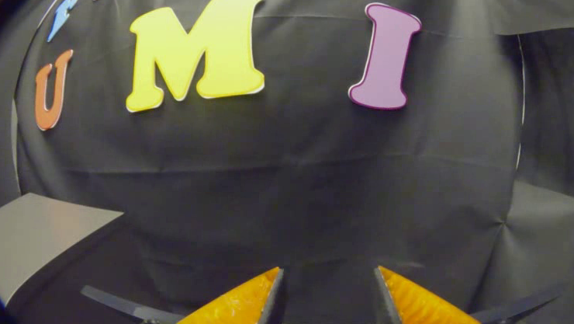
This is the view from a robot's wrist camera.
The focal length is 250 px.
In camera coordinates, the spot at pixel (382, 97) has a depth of 51.9 cm.
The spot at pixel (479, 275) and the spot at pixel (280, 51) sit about 78.6 cm from each other.
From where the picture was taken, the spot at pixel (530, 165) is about 34.8 cm away.
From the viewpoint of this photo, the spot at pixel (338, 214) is 59.5 cm away.
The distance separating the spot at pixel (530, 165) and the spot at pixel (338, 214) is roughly 49.3 cm.
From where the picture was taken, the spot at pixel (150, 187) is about 59.5 cm away.
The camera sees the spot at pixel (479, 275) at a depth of 42.3 cm.
